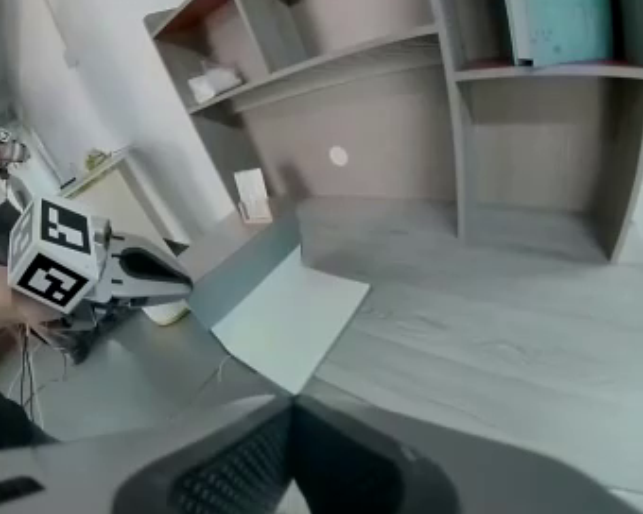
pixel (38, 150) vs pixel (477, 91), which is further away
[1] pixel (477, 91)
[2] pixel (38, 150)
2
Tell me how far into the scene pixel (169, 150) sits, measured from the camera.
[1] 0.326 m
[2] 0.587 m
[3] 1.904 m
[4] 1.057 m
4
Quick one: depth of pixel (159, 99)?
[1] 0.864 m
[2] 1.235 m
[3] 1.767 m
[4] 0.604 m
1
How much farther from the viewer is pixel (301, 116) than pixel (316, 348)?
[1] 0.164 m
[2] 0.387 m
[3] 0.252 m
3
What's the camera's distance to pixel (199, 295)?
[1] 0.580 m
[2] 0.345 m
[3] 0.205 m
2
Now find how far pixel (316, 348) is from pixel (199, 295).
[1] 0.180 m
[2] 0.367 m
1
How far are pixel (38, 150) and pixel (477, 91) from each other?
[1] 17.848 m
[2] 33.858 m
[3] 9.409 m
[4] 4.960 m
4
